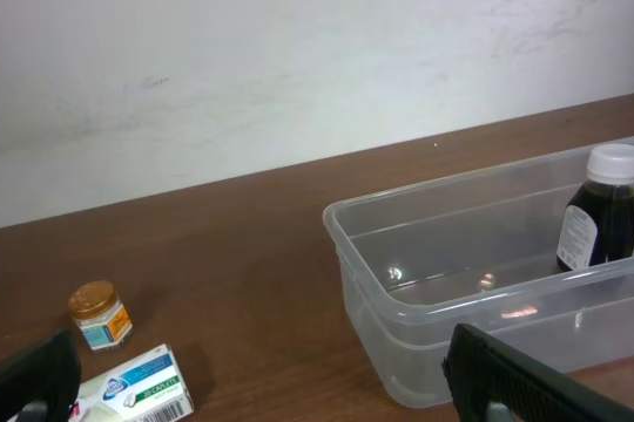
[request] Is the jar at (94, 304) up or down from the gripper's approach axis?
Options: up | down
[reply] down
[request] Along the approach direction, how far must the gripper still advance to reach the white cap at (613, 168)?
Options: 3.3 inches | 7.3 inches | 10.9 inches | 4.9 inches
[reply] 7.3 inches
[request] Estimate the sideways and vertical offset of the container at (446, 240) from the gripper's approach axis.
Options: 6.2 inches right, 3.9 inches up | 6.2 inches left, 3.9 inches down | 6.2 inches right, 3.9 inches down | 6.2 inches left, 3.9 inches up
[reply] 6.2 inches right, 3.9 inches down
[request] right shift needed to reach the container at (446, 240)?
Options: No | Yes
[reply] Yes
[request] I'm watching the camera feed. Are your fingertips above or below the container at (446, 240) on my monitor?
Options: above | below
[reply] below
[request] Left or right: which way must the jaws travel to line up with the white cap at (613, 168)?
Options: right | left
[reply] right
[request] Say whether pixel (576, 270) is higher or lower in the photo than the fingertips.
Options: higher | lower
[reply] higher
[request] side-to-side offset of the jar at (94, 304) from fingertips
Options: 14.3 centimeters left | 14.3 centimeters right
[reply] 14.3 centimeters left
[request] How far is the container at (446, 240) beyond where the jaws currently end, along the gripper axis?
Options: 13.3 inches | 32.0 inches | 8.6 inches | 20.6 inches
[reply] 8.6 inches
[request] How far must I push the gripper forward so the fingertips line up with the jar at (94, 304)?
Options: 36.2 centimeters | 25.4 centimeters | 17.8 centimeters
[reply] 17.8 centimeters
